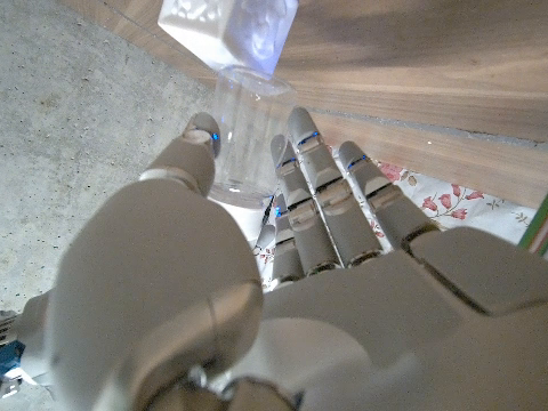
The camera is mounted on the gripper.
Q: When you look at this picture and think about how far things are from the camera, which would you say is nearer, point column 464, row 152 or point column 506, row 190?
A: point column 464, row 152
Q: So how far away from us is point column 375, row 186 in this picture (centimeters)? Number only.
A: 11.5
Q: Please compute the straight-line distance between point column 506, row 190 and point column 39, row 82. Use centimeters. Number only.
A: 85.8
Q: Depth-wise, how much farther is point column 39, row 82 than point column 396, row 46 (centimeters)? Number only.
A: 36.5
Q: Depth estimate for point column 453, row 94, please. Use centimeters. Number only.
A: 18.9
